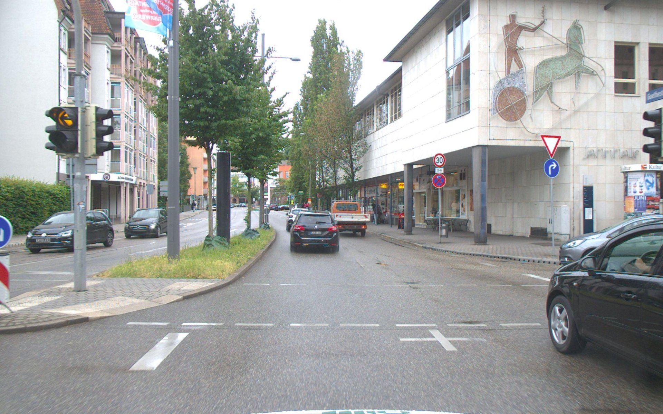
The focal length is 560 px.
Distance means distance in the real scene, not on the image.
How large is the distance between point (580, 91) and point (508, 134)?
3.59m

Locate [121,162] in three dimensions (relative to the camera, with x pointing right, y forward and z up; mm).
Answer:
(-19624, 50753, 3602)

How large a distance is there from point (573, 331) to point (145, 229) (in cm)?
2763

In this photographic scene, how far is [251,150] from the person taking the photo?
78.5ft

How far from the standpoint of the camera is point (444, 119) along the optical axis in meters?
26.0

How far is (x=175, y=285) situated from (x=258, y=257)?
6.15m

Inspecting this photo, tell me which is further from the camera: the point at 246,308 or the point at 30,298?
the point at 30,298

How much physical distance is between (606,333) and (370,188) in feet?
163

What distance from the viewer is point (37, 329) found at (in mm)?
6993

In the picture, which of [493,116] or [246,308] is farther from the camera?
[493,116]

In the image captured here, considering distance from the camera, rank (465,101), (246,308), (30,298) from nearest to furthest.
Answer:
(246,308)
(30,298)
(465,101)

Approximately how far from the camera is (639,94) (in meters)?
23.4

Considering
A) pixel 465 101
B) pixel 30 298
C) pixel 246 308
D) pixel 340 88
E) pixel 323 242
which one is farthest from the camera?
pixel 340 88

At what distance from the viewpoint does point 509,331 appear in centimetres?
707

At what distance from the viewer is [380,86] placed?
39.9 m

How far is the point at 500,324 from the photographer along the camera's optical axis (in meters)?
7.49

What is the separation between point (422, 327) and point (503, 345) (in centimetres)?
130

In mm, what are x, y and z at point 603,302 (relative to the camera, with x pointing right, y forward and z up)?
(2451, 5121, -867)

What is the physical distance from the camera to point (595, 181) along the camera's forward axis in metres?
20.8

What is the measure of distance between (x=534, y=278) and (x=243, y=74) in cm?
987

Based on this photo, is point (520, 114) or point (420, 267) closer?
point (420, 267)

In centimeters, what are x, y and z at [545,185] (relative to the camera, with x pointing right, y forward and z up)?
(919, 2454, 76)

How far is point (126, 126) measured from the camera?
51.6 m
